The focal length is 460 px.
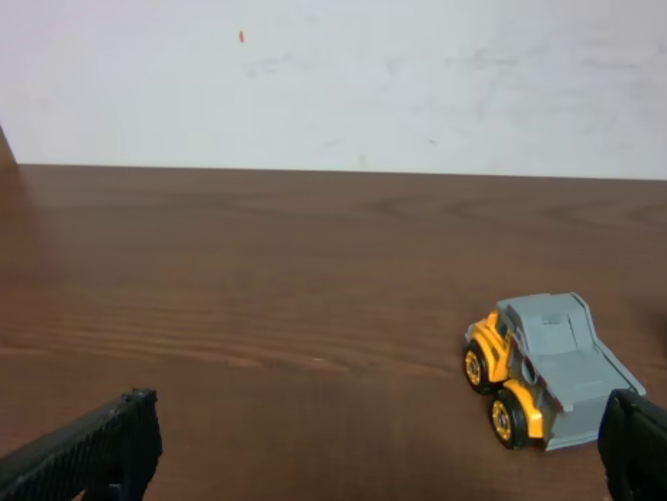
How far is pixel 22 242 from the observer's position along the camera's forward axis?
51.1 cm

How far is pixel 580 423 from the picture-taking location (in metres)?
0.231

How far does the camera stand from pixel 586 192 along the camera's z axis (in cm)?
53.6

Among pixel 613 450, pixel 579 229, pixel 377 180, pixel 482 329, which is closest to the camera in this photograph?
pixel 613 450

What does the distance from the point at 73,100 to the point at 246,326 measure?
0.465m

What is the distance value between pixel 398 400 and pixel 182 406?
14.2 cm

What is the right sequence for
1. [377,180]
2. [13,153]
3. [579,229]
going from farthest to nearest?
[13,153] > [377,180] > [579,229]

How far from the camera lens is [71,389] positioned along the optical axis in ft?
1.086

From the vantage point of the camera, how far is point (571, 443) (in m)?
0.242

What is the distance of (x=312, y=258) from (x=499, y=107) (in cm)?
30.0

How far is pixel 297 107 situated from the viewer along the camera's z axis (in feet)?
1.945

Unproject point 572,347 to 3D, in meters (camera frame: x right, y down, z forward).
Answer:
(0.131, 0.053, 0.242)

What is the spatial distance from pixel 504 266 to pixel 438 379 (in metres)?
0.155

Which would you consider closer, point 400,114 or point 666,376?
point 666,376

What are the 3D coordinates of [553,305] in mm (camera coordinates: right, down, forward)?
(127, 32, 256)

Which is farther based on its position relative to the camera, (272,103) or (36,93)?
(36,93)

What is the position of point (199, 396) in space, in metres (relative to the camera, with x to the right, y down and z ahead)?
(-0.089, 0.098, 0.318)

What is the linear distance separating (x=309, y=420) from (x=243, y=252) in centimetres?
21.7

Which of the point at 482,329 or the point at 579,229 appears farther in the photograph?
the point at 579,229

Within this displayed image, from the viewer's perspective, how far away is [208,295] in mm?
413

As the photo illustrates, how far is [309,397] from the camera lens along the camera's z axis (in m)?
0.310

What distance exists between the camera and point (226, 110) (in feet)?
2.010

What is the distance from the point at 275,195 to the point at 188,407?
31.6 cm
